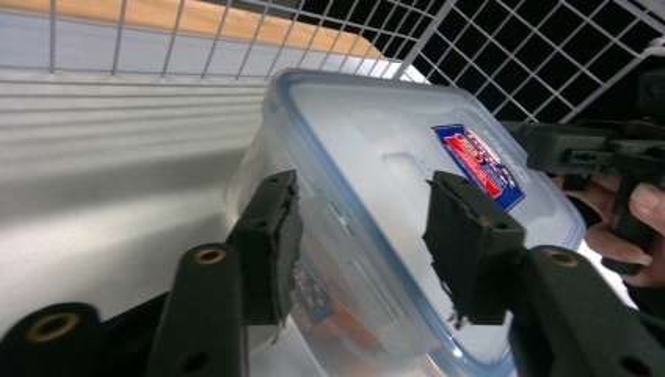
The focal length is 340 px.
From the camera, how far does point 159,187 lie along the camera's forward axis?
152 millimetres

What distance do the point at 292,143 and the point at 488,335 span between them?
0.271 feet

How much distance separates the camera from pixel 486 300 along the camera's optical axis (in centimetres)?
7.4

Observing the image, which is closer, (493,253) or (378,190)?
(493,253)

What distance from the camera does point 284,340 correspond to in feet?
0.497

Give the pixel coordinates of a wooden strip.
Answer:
(195,24)

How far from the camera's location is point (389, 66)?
0.454 meters

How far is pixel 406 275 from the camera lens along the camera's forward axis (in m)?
0.093

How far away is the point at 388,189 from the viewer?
0.392 ft

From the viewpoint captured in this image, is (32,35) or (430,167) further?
(32,35)

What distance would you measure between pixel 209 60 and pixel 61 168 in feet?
0.396

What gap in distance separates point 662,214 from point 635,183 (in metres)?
0.023

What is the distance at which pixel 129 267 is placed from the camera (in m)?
0.125

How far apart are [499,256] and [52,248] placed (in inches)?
5.46

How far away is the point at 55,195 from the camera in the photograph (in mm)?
127

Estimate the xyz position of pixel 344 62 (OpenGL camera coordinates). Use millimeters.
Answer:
(13, 140, -375)

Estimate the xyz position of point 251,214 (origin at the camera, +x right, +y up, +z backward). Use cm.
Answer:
(-1.8, -0.6, -7.7)

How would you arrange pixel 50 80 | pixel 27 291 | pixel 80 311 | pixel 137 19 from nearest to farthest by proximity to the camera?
pixel 80 311, pixel 27 291, pixel 50 80, pixel 137 19
